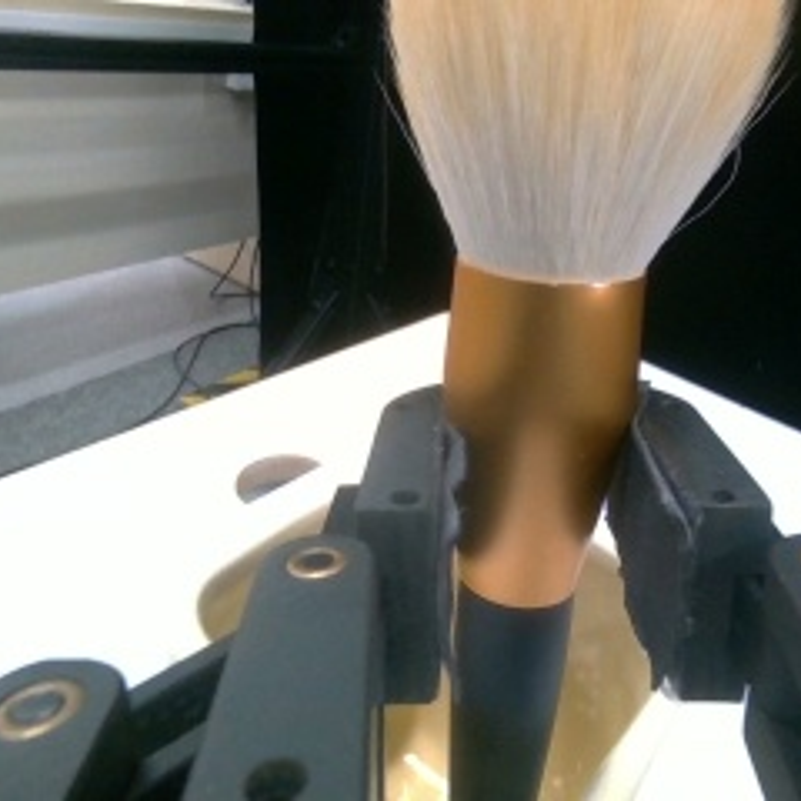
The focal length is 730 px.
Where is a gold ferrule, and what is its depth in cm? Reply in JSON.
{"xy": [545, 342], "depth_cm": 8.3}
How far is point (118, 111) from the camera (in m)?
1.307
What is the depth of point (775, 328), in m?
0.876
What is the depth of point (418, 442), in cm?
8.9
